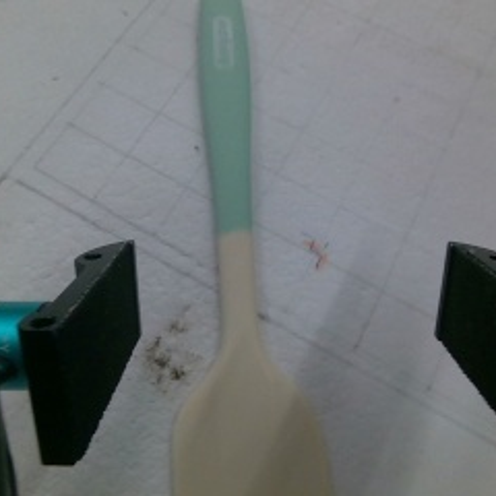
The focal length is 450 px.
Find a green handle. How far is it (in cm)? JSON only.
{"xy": [226, 98], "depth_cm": 16.2}
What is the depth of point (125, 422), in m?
0.124
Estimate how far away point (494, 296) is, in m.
0.080
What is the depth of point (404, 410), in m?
0.129
